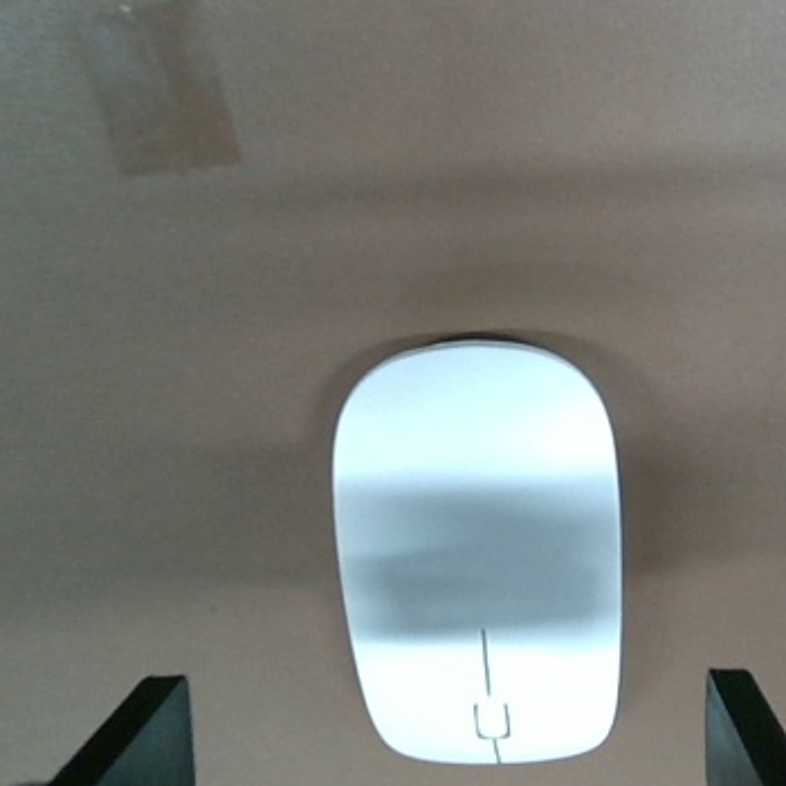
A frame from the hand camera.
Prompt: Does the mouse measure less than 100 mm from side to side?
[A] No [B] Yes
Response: [B] Yes

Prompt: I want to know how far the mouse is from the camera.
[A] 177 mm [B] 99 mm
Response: [A] 177 mm

